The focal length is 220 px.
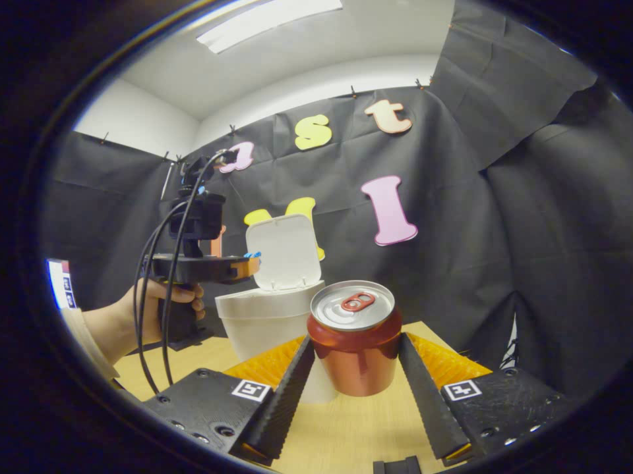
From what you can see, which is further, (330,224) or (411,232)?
(330,224)

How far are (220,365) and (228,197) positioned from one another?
2.929 ft

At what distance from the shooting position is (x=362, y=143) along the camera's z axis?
2.880 feet

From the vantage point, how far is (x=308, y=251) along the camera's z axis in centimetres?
52.3

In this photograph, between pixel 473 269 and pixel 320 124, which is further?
pixel 320 124

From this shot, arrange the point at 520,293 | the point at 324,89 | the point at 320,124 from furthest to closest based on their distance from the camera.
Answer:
the point at 324,89 > the point at 320,124 > the point at 520,293

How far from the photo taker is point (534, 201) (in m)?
0.356

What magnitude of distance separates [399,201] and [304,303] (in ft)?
2.018

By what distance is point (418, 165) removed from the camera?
2.480 feet

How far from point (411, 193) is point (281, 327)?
2.342 ft

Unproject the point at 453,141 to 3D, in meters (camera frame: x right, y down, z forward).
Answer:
(0.581, -0.503, 0.693)

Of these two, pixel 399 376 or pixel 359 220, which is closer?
pixel 399 376

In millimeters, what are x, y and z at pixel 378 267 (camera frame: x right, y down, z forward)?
(232, 133, 763)

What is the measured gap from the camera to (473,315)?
1.922 feet

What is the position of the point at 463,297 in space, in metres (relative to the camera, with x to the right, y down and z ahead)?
(0.547, 0.267, 0.623)

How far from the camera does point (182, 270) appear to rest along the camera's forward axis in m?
0.203

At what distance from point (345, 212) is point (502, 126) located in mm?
732

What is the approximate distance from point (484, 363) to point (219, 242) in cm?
143.2

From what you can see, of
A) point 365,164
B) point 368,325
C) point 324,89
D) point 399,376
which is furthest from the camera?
point 324,89

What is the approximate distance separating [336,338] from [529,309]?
0.827 meters

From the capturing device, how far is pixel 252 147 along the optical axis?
1091 mm

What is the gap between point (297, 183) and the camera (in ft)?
3.153

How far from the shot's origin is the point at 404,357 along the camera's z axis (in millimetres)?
106
